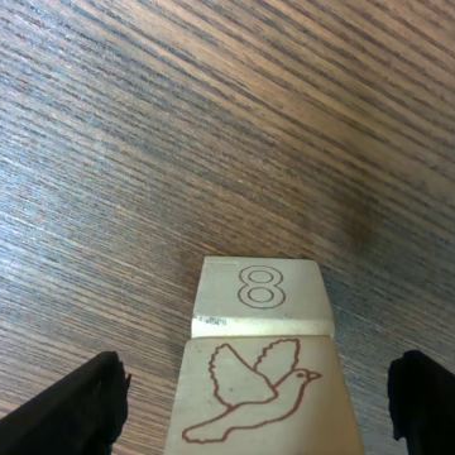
What's the spacing between the jaw tips and the pale wooden cube at <260, 405>?
The gap between the jaw tips and the pale wooden cube at <260, 405> is about 0.025 m.
